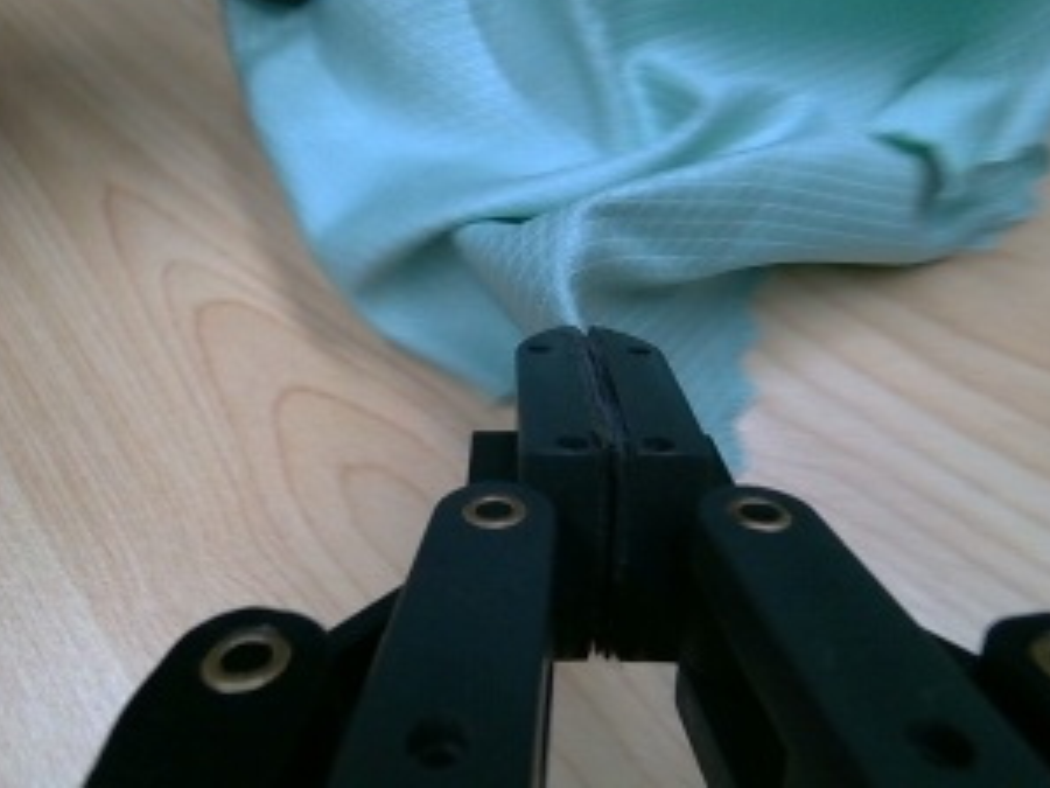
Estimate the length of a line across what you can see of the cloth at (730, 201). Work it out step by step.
Actual size ≈ 15.3 cm
Edges: (292, 201), (1034, 201)
Size in the image = 1034 - 292 = 742 px
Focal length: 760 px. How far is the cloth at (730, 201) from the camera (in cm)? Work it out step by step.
Distance from the camera = focal length × actual size / size in the image = 760 × 15.3 / 742 = 15.7 cm
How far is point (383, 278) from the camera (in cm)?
13.5
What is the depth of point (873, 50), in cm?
15.9
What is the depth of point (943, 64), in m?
0.159
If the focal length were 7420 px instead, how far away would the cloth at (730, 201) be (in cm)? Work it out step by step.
Distance from the camera = focal length × actual size / size in the image = 7420 × 15.3 / 742 = 153.0 cm
